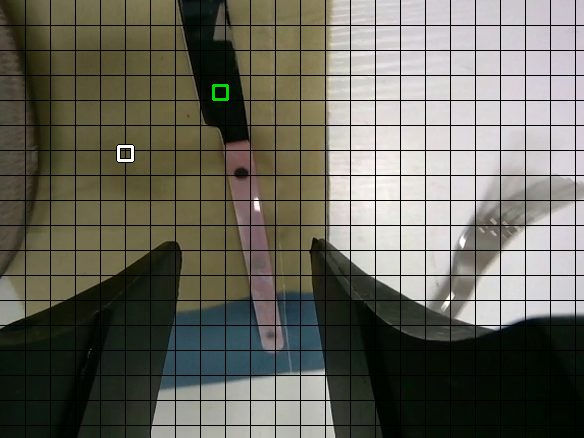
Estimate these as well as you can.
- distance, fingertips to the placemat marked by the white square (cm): 6.3
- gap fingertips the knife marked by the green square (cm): 6.0
